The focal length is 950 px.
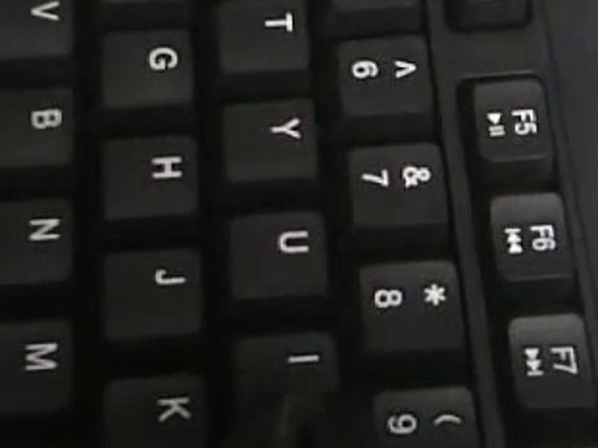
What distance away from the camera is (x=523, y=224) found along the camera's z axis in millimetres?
143

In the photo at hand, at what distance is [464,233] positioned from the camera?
0.145m

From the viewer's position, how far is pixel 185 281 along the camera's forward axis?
14.0 centimetres

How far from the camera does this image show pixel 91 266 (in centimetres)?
14.2

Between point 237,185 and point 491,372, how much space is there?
47 millimetres

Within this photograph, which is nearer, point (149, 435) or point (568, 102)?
point (149, 435)

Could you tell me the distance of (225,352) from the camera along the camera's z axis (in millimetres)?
137

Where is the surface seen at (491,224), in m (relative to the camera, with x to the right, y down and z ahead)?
(0.029, 0.000, 0.143)

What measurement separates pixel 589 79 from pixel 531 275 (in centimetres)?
3.6

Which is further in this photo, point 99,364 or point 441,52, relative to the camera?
point 441,52

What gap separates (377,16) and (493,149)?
0.098 ft

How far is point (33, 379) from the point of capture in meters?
0.135

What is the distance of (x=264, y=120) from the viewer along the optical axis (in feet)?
0.490

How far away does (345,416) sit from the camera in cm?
10.7

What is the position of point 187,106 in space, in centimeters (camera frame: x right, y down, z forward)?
(-1.8, -1.9, 15.1)

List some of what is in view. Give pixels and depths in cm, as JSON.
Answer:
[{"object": "keyboard", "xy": [158, 170], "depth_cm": 14.7}]

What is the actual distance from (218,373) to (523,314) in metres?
0.046
